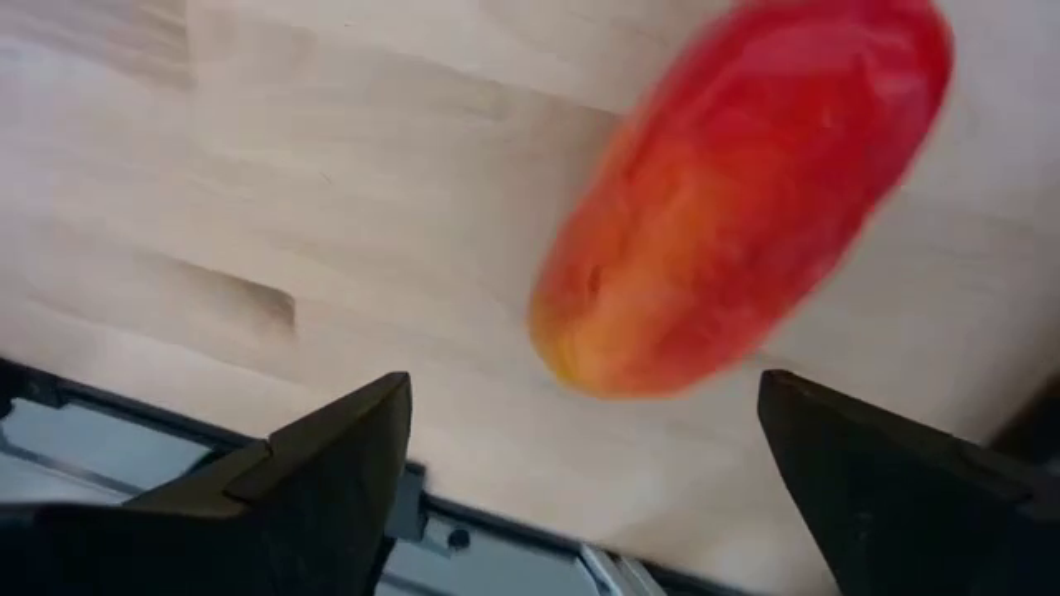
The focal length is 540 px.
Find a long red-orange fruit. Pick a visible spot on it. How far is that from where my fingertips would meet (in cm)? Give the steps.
Where the fingertips would meet: at (584, 392), depth ≈ 10.9 cm
Long red-orange fruit: at (741, 191), depth ≈ 10.1 cm
Forward = object depth − fingertip depth = 10.1 − 10.9 = -0.8 cm
Right of the fingertips ≈ 2.9 cm
Down from the fingertips ≈ -3.9 cm
Straight-line distance = √(forward² + right² + down²) = √((-0.8)² + 2.9² + (-3.9)²) = 4.9 cm
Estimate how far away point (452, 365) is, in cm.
21.0
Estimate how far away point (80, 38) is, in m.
0.167
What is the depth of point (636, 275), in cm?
11.4
